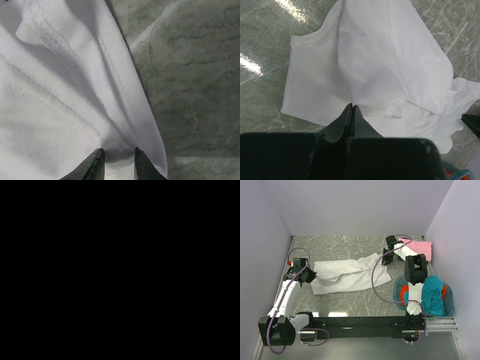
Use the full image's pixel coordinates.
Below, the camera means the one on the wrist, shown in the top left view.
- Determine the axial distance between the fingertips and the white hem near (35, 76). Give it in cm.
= 1.4
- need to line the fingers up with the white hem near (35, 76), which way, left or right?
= left
